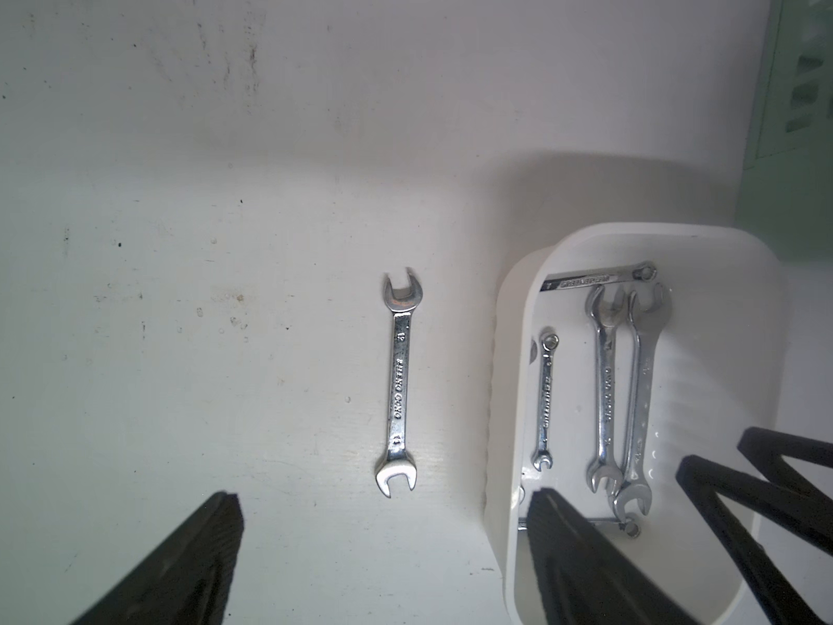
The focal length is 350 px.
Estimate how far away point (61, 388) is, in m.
0.228
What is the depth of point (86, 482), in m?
0.236
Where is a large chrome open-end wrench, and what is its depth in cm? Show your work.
Location: (648, 322)
Edge pixels: (631, 500), (650, 308)
Size in the image = sqrt((650 - 631)^2 + (500 - 308)^2) = 193 px
Physical size ≈ 14.4 cm
Distance = focal length * physical size / size in the image = 350 * 14.4 / 193 = 26.1 cm
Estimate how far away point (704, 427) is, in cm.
24.8
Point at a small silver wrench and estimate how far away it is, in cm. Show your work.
Location: (606, 315)
Edge pixels: (606, 302), (606, 478)
Size in the image = 478 - 302 = 176 px
Physical size ≈ 12.9 cm
Distance = focal length * physical size / size in the image = 350 * 12.9 / 176 = 25.7 cm
